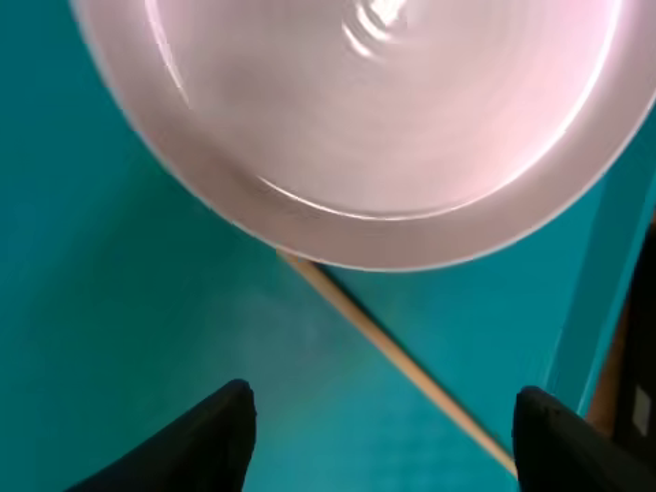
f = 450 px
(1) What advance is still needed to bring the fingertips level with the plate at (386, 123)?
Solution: 0.093 m
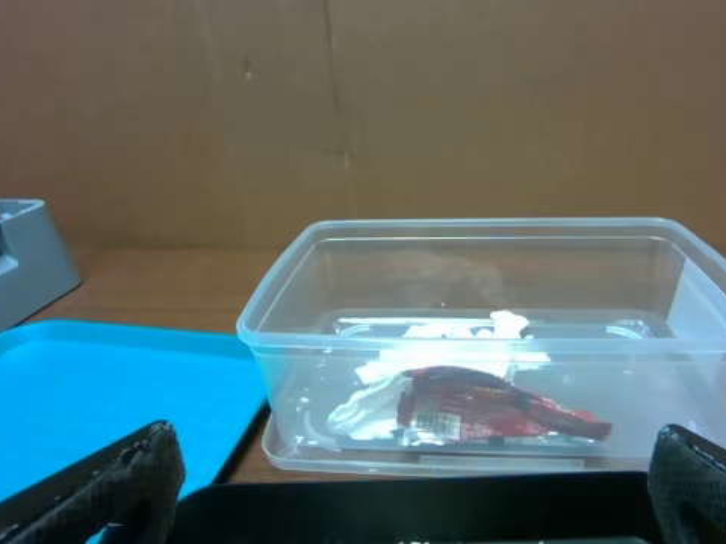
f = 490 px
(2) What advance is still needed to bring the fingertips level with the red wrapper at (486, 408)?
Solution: 0.170 m
